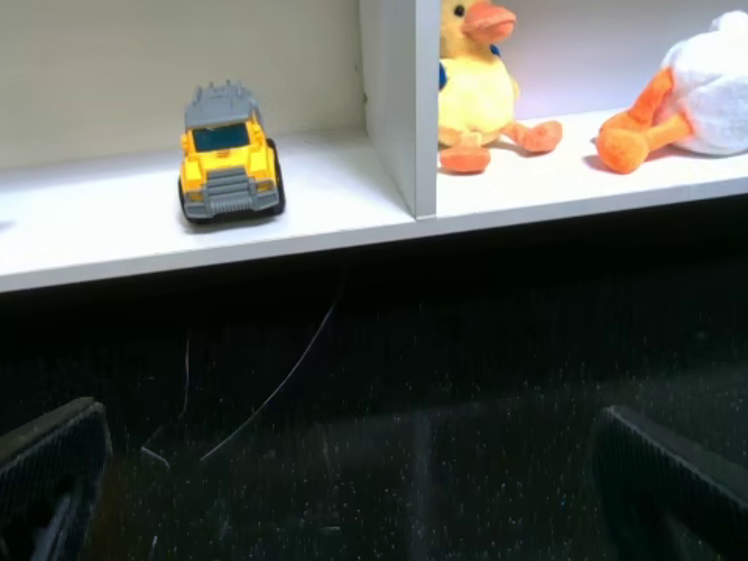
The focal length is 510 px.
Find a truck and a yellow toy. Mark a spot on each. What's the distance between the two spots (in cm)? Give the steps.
Truck: at (229, 181), depth ≈ 29.2 cm
Yellow toy: at (479, 88), depth ≈ 34.1 cm
Difference in the image plane ≈ 17.6 cm
Depth difference = 34.1 - 29.2 = 4.9 cm
Straight-line distance = √(difference in the image plane² + depth difference²) = √(17.6² + 4.9²) = 18.3 cm
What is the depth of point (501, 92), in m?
0.348
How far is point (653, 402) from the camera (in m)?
0.291
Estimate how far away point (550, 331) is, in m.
0.353
